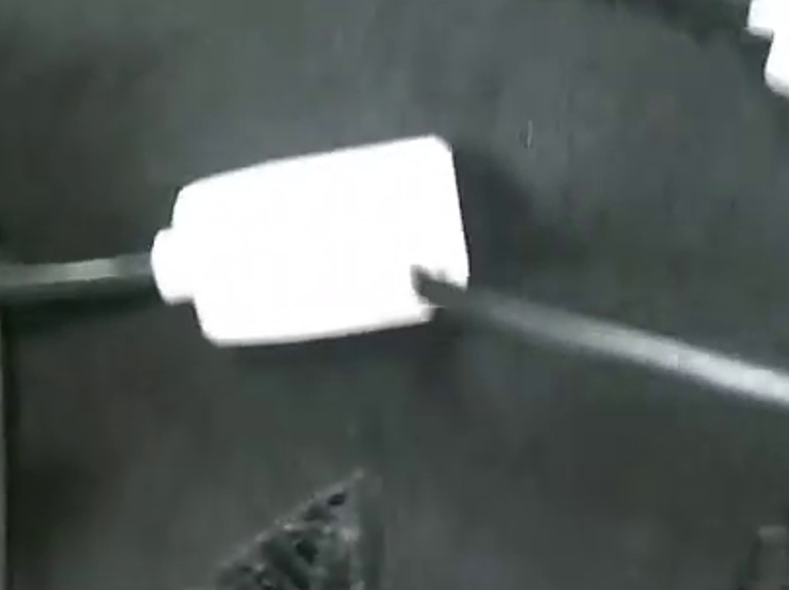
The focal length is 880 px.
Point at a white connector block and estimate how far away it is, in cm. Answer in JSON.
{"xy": [293, 250], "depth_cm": 14.8}
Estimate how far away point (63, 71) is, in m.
0.161
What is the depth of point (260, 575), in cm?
10.5
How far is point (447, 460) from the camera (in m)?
0.188
